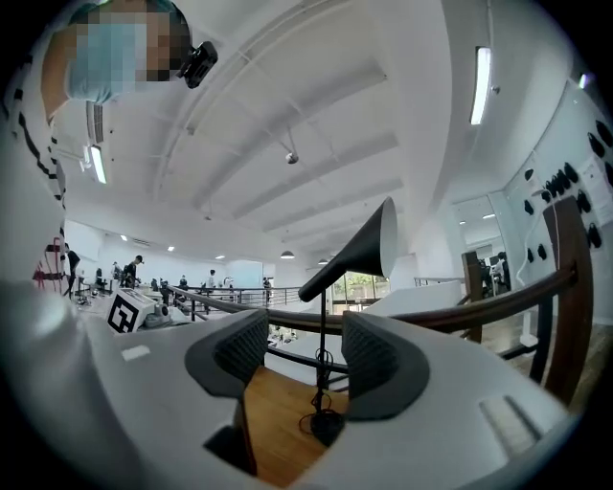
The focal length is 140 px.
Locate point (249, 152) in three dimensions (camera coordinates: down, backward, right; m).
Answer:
(-1.753, -2.543, -1.091)

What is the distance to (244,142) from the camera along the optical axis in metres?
2.333

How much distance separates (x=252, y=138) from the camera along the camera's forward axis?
2276mm

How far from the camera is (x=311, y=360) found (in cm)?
55.0

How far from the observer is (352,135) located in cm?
237.1

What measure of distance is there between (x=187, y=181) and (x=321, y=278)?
423.9cm

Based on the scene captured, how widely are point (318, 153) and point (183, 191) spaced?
3723 mm

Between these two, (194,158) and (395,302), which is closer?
(395,302)

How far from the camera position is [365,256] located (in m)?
0.246

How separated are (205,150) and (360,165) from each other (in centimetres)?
340.5

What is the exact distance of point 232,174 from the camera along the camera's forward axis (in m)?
2.850

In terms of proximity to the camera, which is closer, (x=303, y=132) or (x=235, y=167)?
(x=303, y=132)

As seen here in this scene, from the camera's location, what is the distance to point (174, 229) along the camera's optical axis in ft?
11.342

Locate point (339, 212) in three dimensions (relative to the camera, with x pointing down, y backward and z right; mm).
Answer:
(-947, -4942, 1253)

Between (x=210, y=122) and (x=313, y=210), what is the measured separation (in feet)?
12.326

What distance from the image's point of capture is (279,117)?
6.349 feet

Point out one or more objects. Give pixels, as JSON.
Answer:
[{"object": "strip light", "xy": [479, 85]}]

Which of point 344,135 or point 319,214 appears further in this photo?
point 319,214
